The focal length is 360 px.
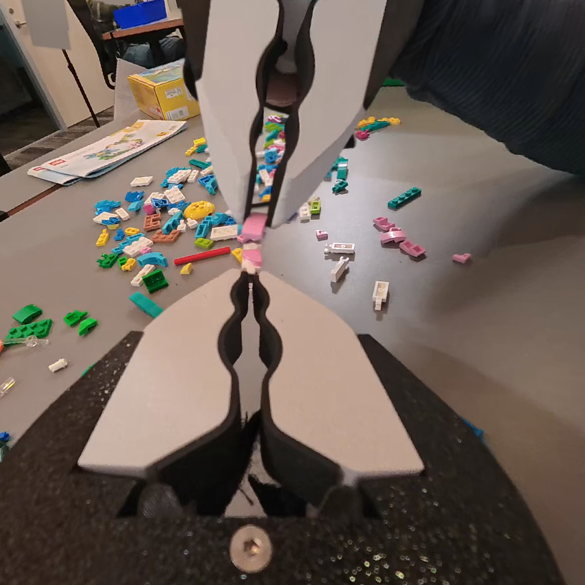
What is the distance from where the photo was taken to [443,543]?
0.056m

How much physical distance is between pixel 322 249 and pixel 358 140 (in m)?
0.211

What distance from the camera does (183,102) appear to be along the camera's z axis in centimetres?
58.5

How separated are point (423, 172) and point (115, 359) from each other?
340mm

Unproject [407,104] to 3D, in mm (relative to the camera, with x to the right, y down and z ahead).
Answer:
(146, -244, 496)

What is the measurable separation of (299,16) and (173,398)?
170 mm

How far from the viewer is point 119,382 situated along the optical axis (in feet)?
0.247

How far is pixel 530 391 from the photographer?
181 mm

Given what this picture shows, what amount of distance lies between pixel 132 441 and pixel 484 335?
0.640 ft

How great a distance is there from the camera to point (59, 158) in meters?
0.512

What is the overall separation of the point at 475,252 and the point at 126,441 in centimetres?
25.3

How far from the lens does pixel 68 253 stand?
0.323 meters

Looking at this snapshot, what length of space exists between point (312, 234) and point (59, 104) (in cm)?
440.5

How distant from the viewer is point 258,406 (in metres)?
0.185

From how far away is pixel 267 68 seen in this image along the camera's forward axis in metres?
0.145

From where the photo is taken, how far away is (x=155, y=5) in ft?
7.201

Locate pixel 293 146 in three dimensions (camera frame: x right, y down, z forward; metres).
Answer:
(-0.001, -0.056, 0.139)

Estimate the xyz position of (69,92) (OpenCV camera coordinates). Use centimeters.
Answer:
(-234.7, -209.0, 351.8)
